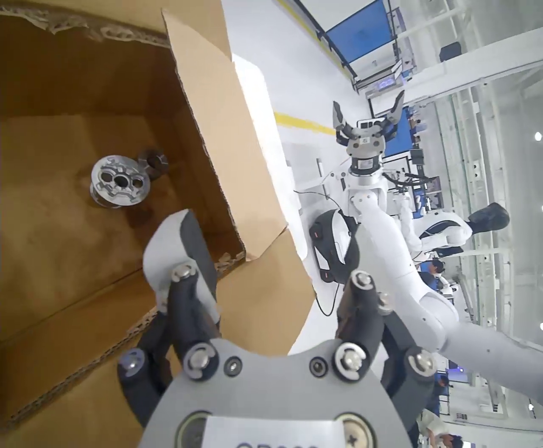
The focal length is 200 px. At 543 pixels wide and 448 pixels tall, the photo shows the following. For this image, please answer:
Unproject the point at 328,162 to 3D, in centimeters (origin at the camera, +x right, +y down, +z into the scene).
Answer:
(69.6, -81.2, 266.4)

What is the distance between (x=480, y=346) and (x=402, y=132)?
5789 mm

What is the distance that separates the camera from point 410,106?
4.952 m

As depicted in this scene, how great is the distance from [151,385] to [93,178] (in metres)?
0.232

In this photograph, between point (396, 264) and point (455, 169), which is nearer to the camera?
point (396, 264)

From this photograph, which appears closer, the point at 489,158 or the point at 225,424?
the point at 225,424

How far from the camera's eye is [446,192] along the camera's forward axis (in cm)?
516.7

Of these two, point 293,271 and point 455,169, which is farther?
point 455,169

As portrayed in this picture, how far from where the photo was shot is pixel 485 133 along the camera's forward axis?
439.1 centimetres

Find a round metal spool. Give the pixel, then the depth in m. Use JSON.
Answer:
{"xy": [120, 182], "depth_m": 0.229}

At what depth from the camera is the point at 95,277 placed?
233 mm

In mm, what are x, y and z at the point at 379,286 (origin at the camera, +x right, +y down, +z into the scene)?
(45, 27, 87)

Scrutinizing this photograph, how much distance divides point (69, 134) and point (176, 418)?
329 millimetres

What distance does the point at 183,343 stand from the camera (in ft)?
0.219

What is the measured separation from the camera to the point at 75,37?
147mm

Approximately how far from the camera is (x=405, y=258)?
432 mm

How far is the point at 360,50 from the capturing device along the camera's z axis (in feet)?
11.893

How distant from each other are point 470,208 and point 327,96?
4.864 metres
